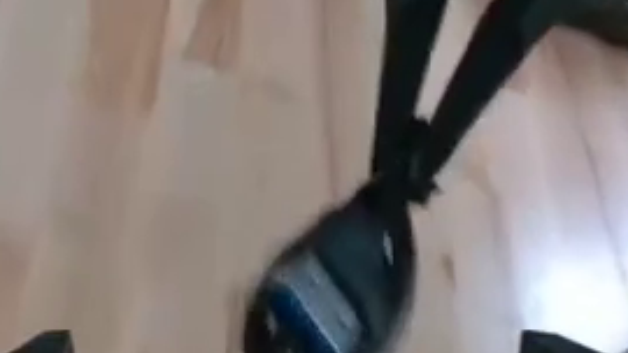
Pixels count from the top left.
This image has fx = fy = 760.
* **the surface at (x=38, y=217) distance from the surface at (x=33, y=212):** 0.1in
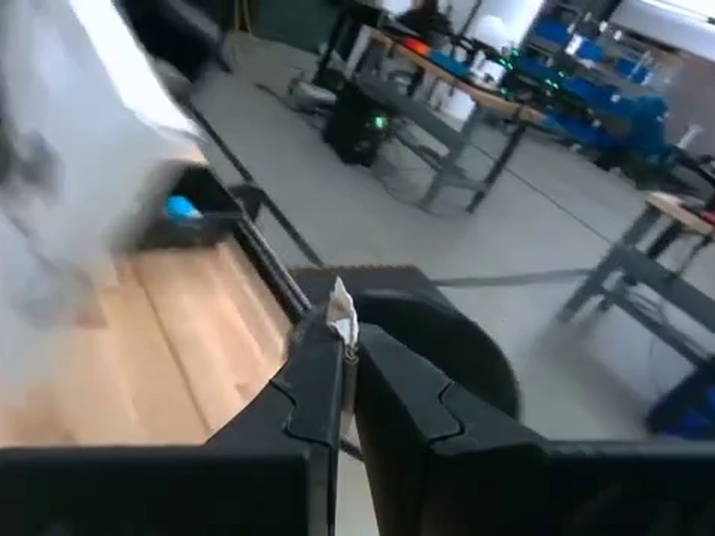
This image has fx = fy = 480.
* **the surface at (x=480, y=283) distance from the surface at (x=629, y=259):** 30.3in
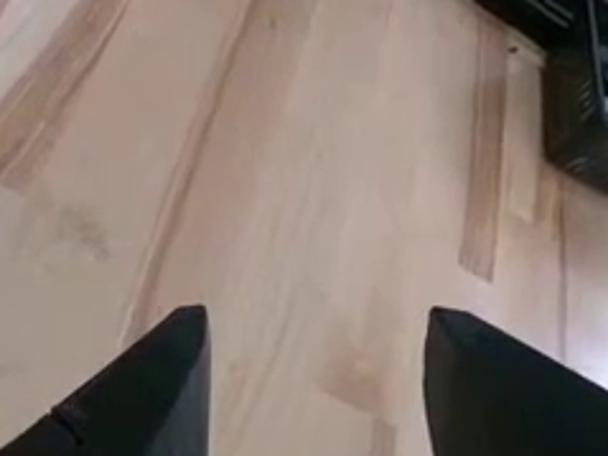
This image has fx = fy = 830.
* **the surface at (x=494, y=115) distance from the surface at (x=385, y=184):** 4.4in
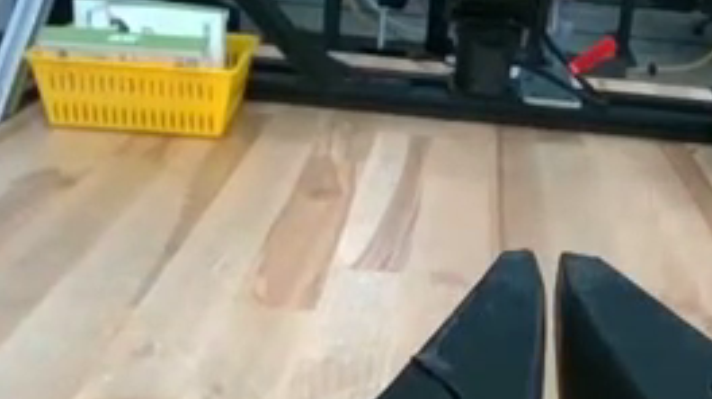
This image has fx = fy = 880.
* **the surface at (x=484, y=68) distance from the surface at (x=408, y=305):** 13.2in
